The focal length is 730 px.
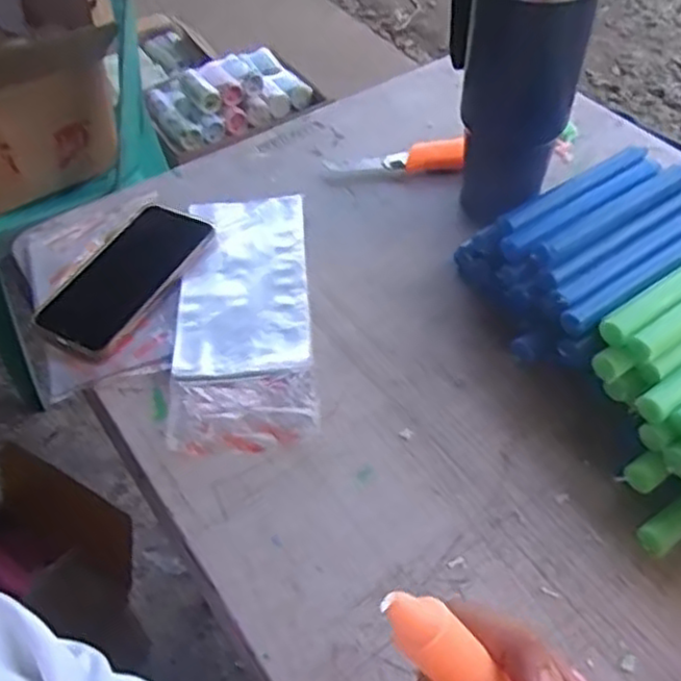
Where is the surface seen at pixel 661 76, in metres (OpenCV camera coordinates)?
(0.927, -0.762, 2.108)

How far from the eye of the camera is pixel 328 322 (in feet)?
1.902

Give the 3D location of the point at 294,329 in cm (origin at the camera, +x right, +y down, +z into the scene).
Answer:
(-3.5, -0.8, 55.8)

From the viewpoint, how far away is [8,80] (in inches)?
40.22

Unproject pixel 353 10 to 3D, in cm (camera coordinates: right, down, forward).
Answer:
(4.4, -110.4, 244.7)

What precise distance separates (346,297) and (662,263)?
23.9cm

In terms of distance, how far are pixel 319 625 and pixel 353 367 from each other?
19.2 centimetres

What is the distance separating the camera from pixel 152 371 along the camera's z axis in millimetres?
547

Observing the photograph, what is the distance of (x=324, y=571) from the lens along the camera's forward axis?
0.446 metres

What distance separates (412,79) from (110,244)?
1.309 ft

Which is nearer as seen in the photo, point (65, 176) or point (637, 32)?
point (65, 176)

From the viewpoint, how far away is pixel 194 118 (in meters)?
1.449

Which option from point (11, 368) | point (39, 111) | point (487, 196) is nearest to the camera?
point (487, 196)

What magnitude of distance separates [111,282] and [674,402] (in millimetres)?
433

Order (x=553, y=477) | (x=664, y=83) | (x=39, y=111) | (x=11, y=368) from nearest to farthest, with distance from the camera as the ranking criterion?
1. (x=553, y=477)
2. (x=39, y=111)
3. (x=11, y=368)
4. (x=664, y=83)

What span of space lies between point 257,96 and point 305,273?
3.251ft

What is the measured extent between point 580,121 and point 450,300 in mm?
290

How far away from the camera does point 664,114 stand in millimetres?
1998

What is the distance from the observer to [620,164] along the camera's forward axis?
0.599 metres

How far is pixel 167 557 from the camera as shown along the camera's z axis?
1204 millimetres

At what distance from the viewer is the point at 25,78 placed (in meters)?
1.037

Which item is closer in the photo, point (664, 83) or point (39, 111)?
point (39, 111)
